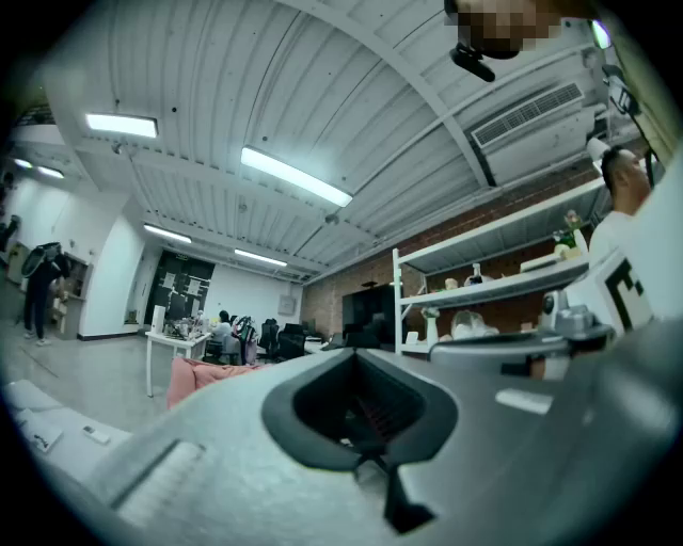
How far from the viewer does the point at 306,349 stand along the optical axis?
2.69 metres

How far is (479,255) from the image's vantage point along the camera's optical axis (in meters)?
1.38

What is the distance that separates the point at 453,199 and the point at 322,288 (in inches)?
140.80

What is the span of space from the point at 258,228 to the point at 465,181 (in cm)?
357.7

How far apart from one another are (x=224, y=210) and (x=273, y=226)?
0.96 m

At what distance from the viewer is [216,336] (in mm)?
2387

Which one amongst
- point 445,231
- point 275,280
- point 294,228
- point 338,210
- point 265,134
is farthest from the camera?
point 275,280

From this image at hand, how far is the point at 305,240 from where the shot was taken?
3336 millimetres

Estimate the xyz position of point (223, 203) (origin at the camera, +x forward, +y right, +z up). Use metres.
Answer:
(2.193, -2.114, 1.124)

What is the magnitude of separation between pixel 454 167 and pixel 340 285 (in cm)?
298.9

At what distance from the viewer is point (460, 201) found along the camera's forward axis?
1669 millimetres

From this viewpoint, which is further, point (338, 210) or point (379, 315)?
point (338, 210)

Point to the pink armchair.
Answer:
[204,376]

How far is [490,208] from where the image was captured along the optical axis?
57.19 inches

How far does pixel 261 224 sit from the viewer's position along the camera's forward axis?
9.247 ft

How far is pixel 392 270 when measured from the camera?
2.48 m

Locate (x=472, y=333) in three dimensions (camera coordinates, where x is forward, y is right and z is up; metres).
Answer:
(0.972, 0.907, -0.471)

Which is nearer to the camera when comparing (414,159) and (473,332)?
(473,332)
